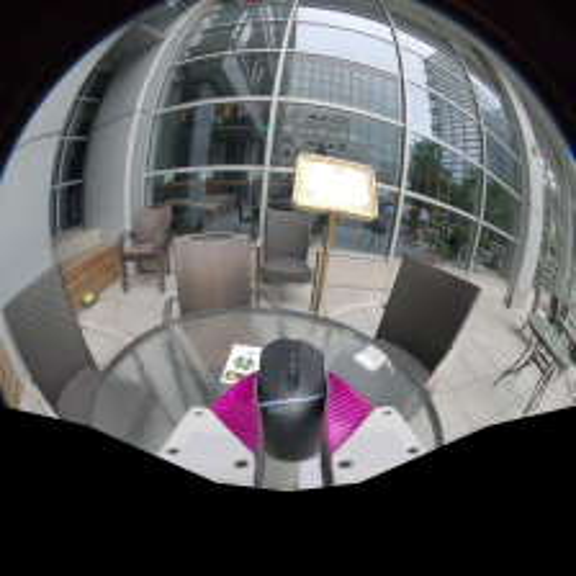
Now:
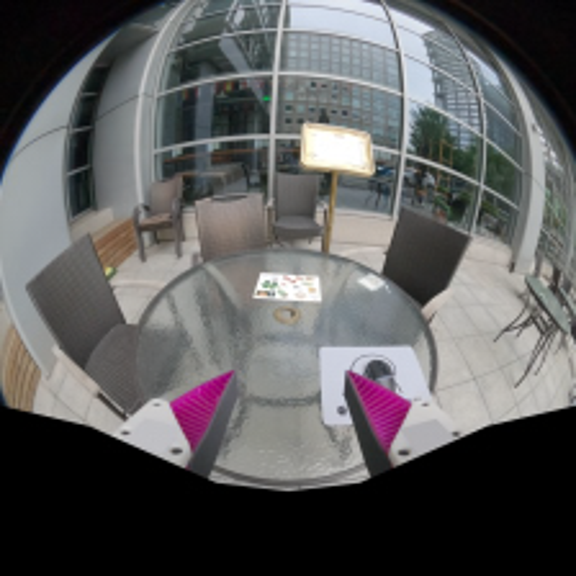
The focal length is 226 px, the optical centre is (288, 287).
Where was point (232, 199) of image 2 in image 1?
[215, 238]
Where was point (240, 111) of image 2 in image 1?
[238, 140]
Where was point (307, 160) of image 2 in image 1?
[300, 199]
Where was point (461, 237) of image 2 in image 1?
[468, 289]
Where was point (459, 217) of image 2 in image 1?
[454, 254]
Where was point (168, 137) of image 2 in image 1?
[162, 160]
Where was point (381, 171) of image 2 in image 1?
[379, 209]
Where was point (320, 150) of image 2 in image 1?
[316, 187]
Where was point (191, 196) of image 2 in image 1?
[180, 227]
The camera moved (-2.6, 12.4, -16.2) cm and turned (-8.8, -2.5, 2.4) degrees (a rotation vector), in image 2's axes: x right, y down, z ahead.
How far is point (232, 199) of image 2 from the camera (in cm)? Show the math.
Match in image 1: (215, 238)
Lens distortion: too large to triangulate
Depth ≈ 154.6 cm
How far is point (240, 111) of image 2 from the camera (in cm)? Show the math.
Match in image 1: (238, 140)
Lens distortion: too large to triangulate
Depth ≈ 229.0 cm
